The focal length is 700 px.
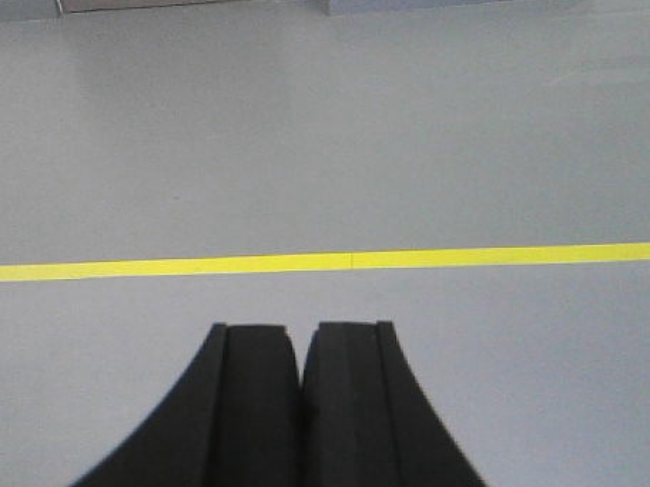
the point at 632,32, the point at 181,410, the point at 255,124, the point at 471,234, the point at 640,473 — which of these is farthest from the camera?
the point at 632,32

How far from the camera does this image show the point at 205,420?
0.097 meters

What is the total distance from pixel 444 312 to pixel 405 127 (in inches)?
28.02

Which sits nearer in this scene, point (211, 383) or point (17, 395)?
point (211, 383)

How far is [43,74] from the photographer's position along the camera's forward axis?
244.7cm

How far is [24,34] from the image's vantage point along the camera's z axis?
2.789 metres

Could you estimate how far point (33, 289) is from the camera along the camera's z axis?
153.5cm

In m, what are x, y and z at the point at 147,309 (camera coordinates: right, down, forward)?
(-0.362, 0.135, 1.449)

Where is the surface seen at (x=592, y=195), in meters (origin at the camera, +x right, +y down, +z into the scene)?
(0.592, -0.107, 1.596)

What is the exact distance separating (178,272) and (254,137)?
1.869 ft

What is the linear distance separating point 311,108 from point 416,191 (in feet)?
1.747

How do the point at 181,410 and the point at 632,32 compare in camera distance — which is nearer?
the point at 181,410

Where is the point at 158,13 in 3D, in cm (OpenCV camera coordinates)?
(-67.7, -93.8, 281.9)

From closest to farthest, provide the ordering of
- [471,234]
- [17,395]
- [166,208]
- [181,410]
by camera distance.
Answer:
1. [181,410]
2. [17,395]
3. [471,234]
4. [166,208]

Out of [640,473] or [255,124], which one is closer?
[640,473]

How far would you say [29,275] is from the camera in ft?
5.181

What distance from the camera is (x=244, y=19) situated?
2.670 m

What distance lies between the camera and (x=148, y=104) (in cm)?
218.3

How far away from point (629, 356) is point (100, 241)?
113.4cm

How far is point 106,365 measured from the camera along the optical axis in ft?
4.396

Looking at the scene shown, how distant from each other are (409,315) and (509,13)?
1497 mm

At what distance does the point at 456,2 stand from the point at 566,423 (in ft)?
5.957

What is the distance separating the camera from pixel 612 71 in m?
2.030
